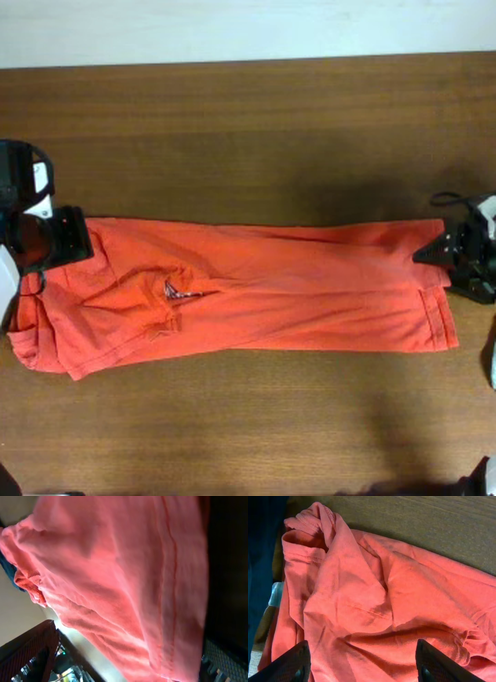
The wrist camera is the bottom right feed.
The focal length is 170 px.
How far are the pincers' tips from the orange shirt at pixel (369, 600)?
0.117 meters
